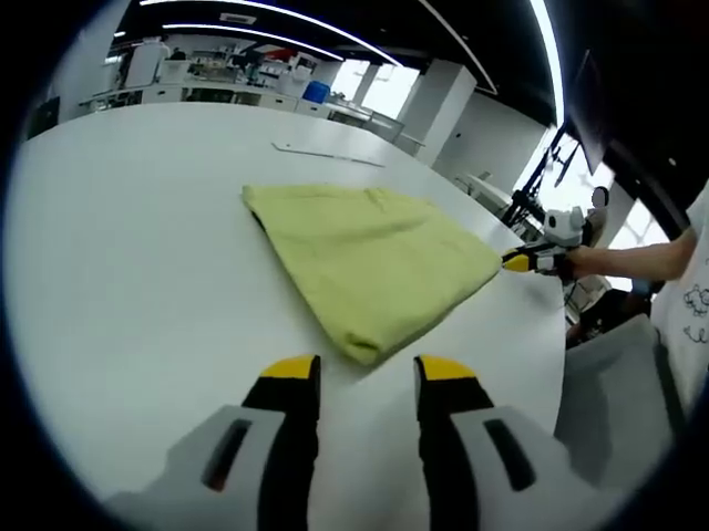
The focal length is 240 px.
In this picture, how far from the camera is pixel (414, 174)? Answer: It's 67.4 cm away.
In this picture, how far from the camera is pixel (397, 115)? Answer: It's 481.8 cm away.
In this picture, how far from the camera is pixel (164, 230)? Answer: It's 14.4 cm away.
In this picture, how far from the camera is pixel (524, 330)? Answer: It's 25.5 cm away.
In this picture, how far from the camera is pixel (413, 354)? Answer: It's 16.2 cm away.
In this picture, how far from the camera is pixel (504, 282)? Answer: It's 34.0 cm away.
